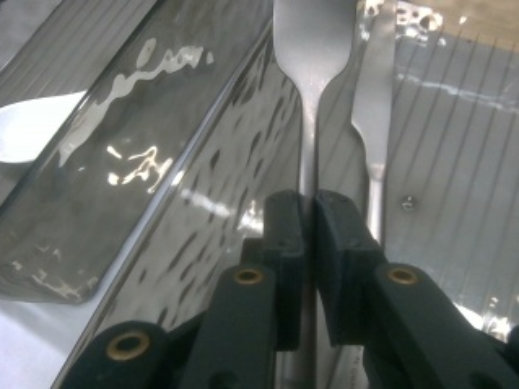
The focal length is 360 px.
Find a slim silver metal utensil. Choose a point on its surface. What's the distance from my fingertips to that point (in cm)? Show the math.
Where the fingertips would meet: at (302, 216), depth ≈ 11.2 cm
Slim silver metal utensil: at (371, 109), depth ≈ 19.6 cm
Ahead = object depth − fingertip depth = 19.6 − 11.2 = 8.4 cm
Right of the fingertips ≈ 4.5 cm
Down from the fingertips ≈ -5.4 cm
Distance = √(ahead² + right² + down²) = √(8.4² + 4.5² + (-5.4)²) = 11.0 cm
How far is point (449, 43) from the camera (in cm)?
20.8
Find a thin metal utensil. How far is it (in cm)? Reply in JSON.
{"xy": [311, 21], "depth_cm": 9.1}
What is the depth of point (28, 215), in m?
0.12
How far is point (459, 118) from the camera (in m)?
0.19
